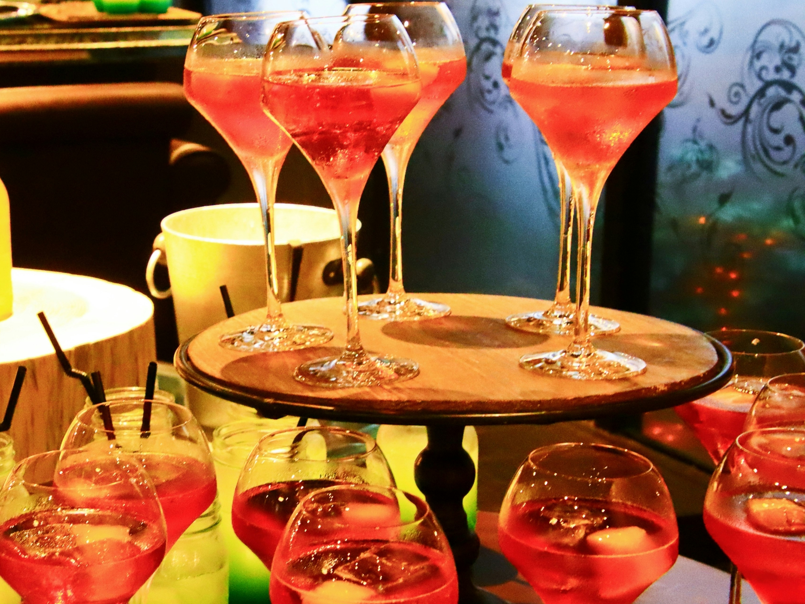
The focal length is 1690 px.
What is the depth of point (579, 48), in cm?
105.1
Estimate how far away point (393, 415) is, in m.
0.98
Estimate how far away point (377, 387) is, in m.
1.01
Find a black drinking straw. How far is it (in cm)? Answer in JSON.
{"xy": [4, 422], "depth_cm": 113.0}
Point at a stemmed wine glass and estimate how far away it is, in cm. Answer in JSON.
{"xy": [343, 142], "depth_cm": 104.7}
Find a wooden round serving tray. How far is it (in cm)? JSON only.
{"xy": [461, 366], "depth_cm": 106.2}
